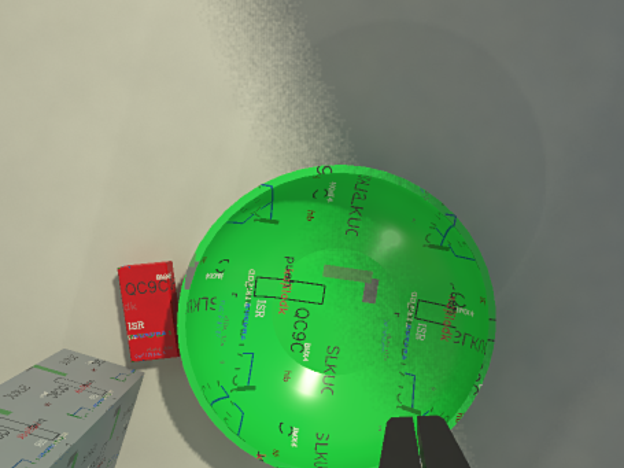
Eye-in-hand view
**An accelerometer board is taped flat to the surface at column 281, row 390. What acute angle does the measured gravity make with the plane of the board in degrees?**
58 deg

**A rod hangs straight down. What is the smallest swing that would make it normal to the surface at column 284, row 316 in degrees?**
0 deg

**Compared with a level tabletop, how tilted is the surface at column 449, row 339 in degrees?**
41 deg

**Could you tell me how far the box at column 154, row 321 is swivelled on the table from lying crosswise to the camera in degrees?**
84 deg

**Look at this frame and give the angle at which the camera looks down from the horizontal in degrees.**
88 deg

